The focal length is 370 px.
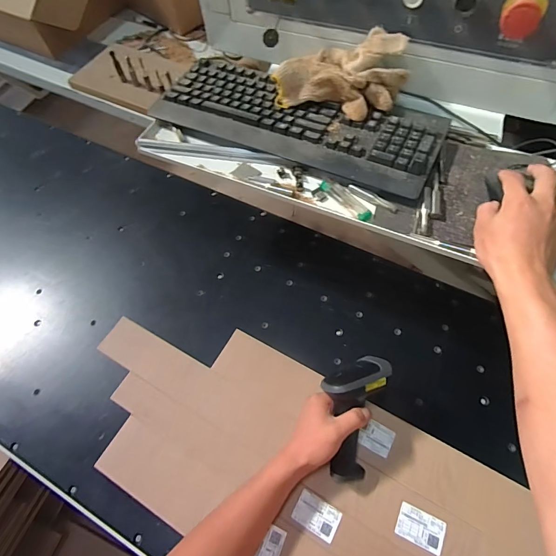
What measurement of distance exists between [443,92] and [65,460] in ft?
2.626

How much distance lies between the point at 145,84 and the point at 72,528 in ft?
4.123

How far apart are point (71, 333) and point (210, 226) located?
13.17 inches

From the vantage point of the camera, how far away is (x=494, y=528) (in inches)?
19.24

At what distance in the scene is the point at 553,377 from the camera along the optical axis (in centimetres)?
32.1

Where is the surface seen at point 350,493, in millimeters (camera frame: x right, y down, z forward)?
(102, 302, 518)

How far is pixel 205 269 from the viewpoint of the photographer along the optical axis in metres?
0.729

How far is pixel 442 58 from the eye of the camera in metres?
0.518

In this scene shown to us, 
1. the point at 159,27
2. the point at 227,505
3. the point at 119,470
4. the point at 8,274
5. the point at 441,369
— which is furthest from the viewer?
the point at 159,27

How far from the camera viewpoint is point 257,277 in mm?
717

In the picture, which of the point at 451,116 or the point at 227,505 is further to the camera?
the point at 451,116

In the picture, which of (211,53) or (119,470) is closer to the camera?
(119,470)

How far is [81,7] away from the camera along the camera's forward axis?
2.574 feet

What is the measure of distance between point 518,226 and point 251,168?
0.361 m

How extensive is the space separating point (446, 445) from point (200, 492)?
36.6cm

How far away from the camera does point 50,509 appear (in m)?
1.066

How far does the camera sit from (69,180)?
2.826 feet

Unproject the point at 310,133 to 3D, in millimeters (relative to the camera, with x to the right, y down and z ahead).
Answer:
(48, -212, 542)

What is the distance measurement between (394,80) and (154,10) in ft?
2.183

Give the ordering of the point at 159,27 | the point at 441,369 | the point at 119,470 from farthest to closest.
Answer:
the point at 159,27 → the point at 441,369 → the point at 119,470

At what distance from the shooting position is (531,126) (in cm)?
65.2

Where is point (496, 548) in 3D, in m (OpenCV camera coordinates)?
(0.283, 0.351, 0.478)
